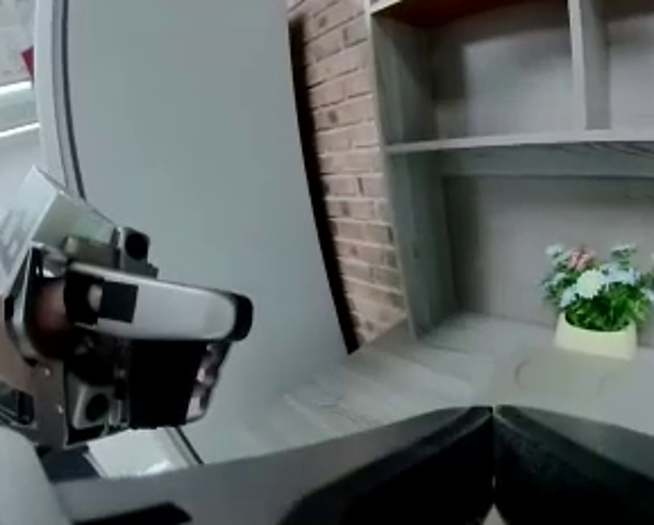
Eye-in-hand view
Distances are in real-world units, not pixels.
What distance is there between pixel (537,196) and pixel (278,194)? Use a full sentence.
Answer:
Pixel (537,196) and pixel (278,194) are 61.2 cm apart.
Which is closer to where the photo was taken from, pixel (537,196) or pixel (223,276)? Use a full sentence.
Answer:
Of pixel (537,196) and pixel (223,276), the lower depth value goes to pixel (537,196).
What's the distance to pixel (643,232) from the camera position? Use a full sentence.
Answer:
Looking through the camera, pixel (643,232) is about 32.6 cm away.
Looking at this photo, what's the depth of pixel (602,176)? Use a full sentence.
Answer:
Relative to the camera, pixel (602,176) sits at a depth of 35.3 cm.
